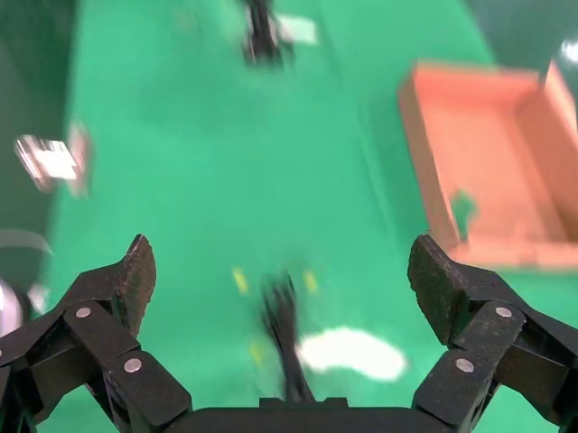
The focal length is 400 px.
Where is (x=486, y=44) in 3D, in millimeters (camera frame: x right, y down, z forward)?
(294, -258, 617)

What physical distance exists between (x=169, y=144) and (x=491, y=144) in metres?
0.391

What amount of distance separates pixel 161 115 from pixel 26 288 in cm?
22.1

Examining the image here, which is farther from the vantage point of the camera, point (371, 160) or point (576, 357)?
point (371, 160)

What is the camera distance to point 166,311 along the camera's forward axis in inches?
13.08

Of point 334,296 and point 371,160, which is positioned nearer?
point 334,296

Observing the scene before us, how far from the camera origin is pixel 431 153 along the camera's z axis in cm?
43.8

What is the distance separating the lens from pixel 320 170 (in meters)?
0.438

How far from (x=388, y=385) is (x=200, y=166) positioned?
27.4 cm

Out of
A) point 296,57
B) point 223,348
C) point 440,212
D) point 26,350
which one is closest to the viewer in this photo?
point 26,350

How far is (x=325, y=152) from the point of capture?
45.2 cm

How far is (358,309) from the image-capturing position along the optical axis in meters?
0.372

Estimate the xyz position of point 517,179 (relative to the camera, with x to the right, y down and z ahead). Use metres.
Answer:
(0.270, -0.044, 0.491)

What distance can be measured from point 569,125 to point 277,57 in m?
0.348

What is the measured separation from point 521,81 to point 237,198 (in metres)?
0.390

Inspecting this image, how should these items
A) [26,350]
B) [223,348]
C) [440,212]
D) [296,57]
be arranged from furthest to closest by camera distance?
[296,57]
[440,212]
[223,348]
[26,350]

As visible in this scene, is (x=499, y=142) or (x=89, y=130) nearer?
(x=89, y=130)

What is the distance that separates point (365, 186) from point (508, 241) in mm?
165

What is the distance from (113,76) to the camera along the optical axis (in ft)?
1.438

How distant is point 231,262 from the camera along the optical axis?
0.366 m

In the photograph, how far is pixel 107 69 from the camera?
0.440m

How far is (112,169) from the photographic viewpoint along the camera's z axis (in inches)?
15.13

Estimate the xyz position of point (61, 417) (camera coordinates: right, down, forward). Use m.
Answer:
(-0.172, 0.152, 0.280)
